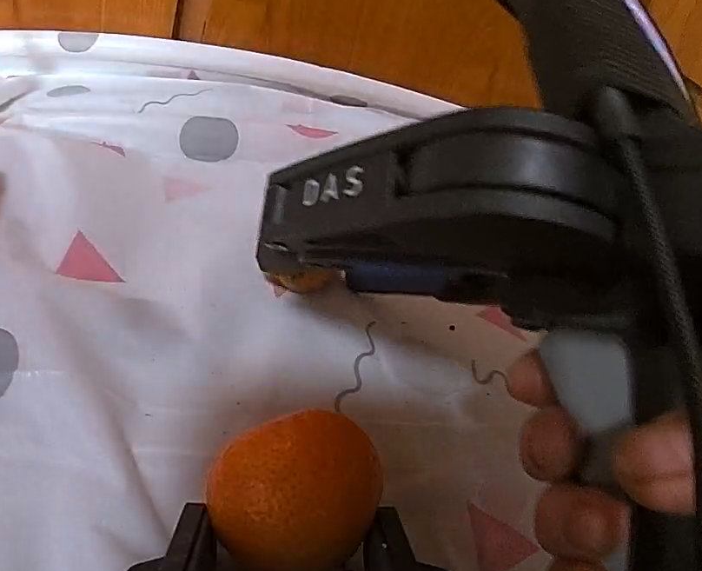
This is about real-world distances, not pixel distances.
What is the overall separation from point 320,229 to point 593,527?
83 millimetres

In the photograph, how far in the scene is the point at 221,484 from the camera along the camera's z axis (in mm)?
101

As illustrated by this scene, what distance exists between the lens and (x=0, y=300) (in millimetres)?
147

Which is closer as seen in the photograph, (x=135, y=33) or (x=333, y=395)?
(x=333, y=395)

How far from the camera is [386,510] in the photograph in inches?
4.39

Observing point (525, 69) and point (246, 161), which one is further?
point (525, 69)

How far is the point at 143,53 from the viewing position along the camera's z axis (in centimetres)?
35.0

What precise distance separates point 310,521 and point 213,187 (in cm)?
19.5

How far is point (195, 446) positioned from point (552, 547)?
95 millimetres

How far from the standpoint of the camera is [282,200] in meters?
0.13

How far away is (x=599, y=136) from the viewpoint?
7.9cm

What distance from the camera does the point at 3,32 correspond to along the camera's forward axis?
308 millimetres

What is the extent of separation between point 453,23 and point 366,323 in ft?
1.10

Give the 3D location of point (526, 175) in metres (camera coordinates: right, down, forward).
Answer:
(0.027, -0.017, 0.077)

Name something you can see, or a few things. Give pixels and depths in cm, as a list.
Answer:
- patterned tabletop [118, 331]: 15.8 cm
- tangerine [294, 492]: 9.8 cm

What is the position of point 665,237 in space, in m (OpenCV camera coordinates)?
(0.047, -0.009, 0.069)

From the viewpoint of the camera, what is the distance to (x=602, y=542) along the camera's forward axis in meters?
0.09

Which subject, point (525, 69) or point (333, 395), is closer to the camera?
point (333, 395)
